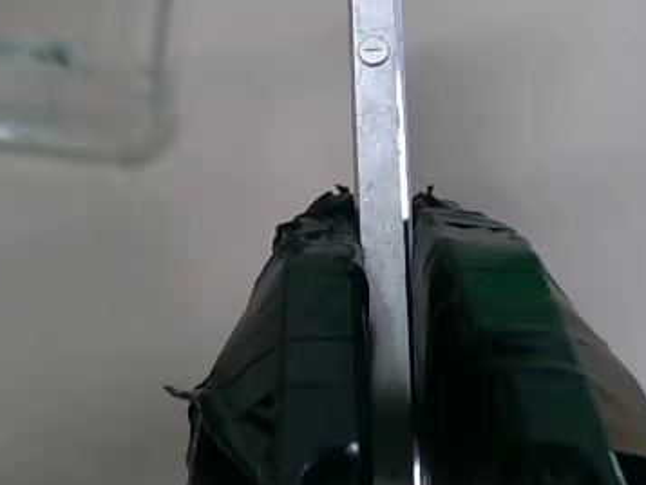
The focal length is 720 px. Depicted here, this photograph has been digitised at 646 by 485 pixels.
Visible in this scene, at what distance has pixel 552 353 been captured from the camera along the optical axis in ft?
0.206

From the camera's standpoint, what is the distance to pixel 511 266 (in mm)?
69

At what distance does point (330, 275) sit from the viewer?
2.78 inches

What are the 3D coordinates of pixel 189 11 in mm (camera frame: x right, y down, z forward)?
(-33, -57, 169)

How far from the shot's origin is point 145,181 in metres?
0.154

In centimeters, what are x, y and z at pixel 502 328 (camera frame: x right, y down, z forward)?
(1.6, 0.7, 6.4)

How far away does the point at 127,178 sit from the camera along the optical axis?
0.153m

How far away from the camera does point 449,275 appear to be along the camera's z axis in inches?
2.77

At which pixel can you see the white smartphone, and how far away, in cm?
(373, 29), 8.8 cm

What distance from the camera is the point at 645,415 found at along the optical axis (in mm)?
63

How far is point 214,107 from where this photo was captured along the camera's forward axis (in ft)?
0.530
